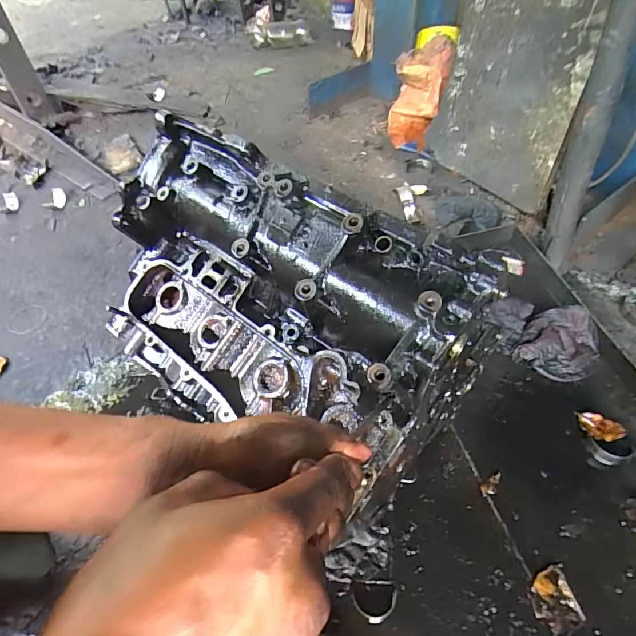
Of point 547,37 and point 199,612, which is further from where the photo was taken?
point 547,37

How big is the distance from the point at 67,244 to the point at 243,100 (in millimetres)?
873

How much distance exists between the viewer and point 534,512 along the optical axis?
0.632 m

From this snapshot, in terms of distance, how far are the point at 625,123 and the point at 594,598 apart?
875mm

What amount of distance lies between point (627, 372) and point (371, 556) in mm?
540

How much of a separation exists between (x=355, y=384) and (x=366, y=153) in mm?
1014

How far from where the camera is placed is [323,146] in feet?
4.479

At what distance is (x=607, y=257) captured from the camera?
94.5 centimetres

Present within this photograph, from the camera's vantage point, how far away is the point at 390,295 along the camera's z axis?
422mm

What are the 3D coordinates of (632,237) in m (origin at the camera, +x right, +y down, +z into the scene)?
(0.714, -0.183, 0.986)

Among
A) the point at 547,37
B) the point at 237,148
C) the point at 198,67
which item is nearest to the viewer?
the point at 237,148

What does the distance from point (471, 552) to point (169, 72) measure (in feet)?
6.497

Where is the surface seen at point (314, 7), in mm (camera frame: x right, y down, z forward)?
(-17, -1416, 1979)

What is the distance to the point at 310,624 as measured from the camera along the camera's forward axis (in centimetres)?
14.4

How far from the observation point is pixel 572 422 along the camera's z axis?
0.719m

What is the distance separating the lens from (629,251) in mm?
957

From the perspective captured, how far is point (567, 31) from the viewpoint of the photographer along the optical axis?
81.1 centimetres

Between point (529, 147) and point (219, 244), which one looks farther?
point (529, 147)

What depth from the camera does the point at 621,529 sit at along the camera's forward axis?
2.006 feet

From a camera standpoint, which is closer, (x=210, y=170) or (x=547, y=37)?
(x=210, y=170)

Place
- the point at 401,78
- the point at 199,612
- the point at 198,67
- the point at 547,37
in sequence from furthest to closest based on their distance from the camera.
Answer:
the point at 198,67, the point at 401,78, the point at 547,37, the point at 199,612

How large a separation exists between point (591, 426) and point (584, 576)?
0.753 feet

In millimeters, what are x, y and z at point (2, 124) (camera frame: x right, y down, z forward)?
(-1170, -716, 1609)
